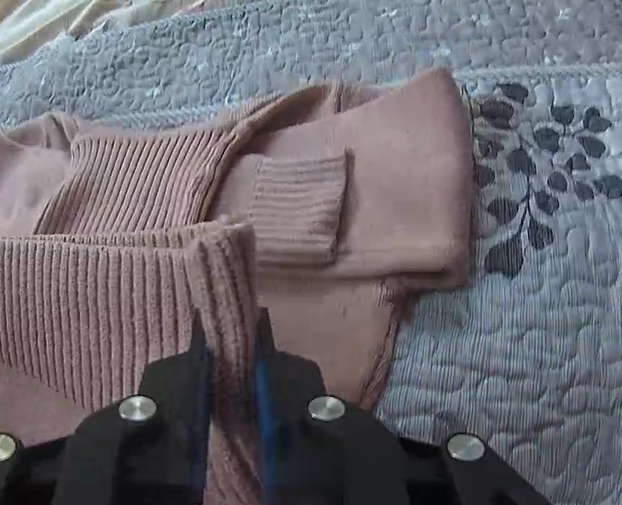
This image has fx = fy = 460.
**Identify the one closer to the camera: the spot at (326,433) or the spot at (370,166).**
the spot at (326,433)

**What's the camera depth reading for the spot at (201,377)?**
8.8 centimeters

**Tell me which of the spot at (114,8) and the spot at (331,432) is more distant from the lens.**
the spot at (114,8)

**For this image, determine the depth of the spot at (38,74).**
49.5 centimeters

